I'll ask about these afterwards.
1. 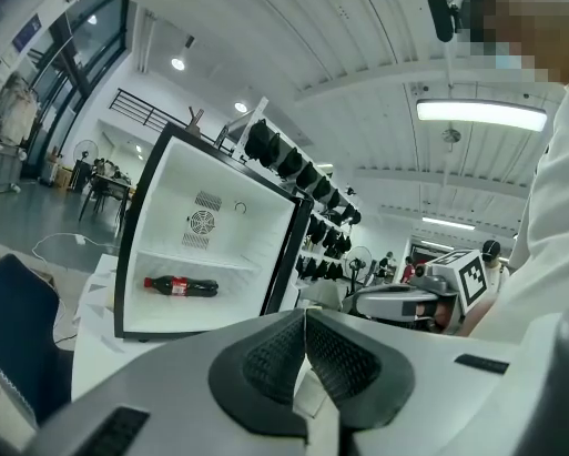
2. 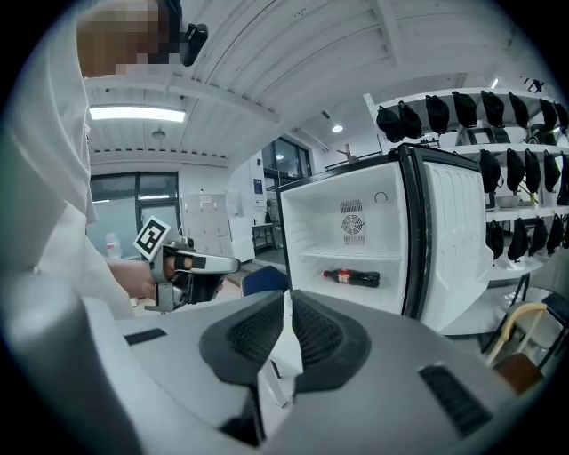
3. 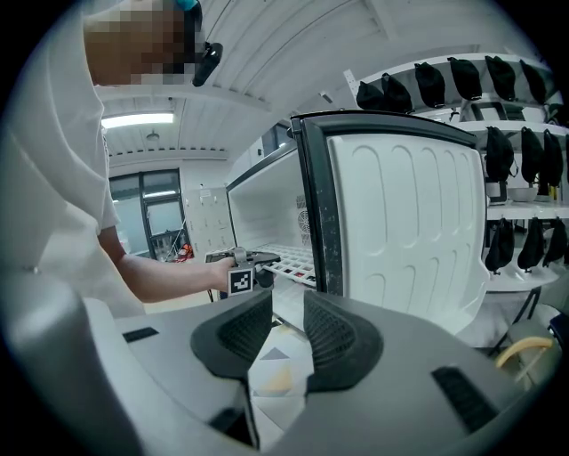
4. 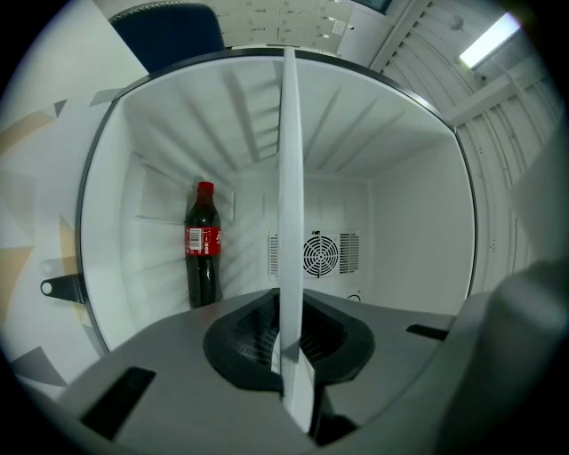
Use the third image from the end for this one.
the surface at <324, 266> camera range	0.6 m
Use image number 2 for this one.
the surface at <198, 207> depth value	2.2 m
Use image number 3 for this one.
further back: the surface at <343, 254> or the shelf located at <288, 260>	The shelf located at <288, 260>
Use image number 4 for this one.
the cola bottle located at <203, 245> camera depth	0.2 m
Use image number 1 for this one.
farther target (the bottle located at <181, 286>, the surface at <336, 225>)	The surface at <336, 225>
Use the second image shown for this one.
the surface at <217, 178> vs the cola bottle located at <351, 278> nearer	The cola bottle located at <351, 278>
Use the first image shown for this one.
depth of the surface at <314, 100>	1.6 m
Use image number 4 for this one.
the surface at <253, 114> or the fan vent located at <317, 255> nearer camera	The surface at <253, 114>
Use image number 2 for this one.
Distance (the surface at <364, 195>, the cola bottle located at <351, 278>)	0.3 m
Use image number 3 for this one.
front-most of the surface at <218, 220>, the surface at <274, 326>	The surface at <274, 326>
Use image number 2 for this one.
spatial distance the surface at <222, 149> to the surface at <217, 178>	0.7 m
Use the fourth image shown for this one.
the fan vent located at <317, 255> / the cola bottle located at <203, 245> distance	0.2 m
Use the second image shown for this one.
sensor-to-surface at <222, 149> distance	2.5 m
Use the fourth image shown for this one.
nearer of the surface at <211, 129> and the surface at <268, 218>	The surface at <211, 129>
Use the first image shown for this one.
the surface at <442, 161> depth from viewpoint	1.7 m
